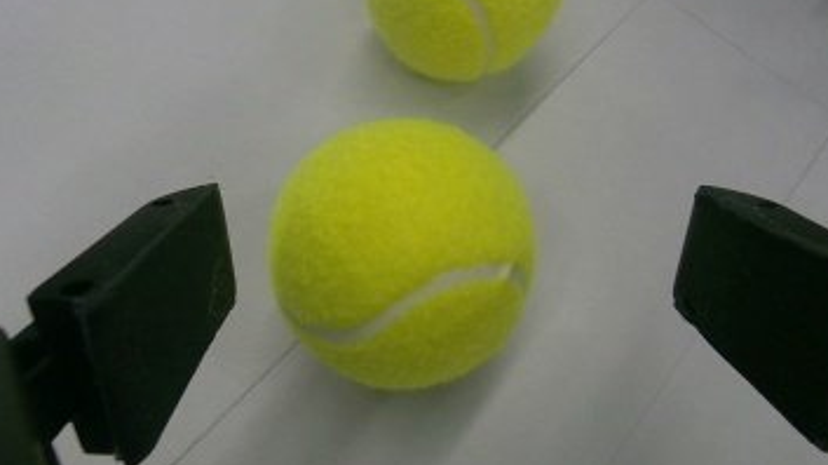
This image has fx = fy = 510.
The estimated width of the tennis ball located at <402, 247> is 0.058 m.
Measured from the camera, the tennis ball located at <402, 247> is 0.100 m away.
